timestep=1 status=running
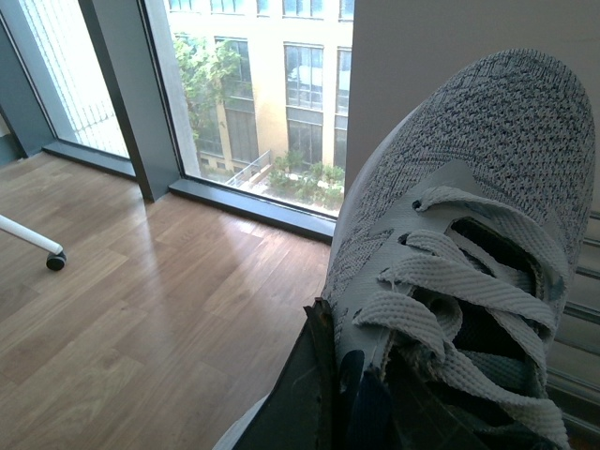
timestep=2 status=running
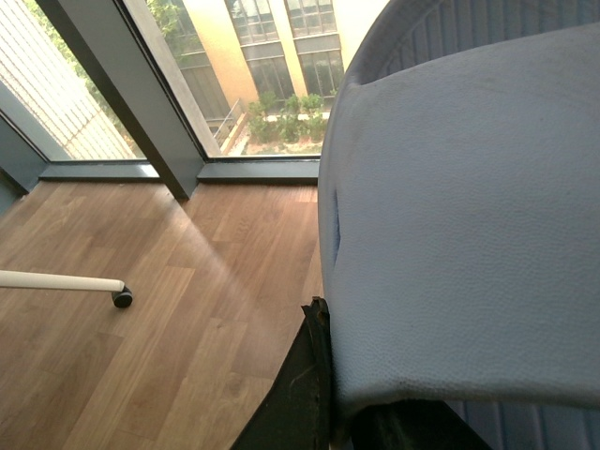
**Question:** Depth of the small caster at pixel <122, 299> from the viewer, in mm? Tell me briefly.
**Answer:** 1041 mm, roughly.

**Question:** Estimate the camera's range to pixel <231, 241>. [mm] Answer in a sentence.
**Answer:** The depth is 1089 mm.

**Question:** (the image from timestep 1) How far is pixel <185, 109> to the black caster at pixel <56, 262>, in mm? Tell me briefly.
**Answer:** Looks like 657 mm.

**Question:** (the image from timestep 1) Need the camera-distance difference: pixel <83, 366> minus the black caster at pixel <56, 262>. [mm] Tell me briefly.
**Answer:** -257 mm.

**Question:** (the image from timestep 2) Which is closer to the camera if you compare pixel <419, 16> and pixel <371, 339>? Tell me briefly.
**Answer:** Pixel <371, 339>, I think.

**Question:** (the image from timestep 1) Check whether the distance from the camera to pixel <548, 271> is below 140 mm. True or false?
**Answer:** True.

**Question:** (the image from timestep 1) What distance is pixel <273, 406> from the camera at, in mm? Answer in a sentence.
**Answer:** The camera is 62 mm from pixel <273, 406>.

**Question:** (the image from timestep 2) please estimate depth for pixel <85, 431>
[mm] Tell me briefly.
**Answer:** Roughly 827 mm.

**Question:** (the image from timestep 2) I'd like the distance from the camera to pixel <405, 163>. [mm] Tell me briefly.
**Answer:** Roughly 71 mm from the viewpoint.

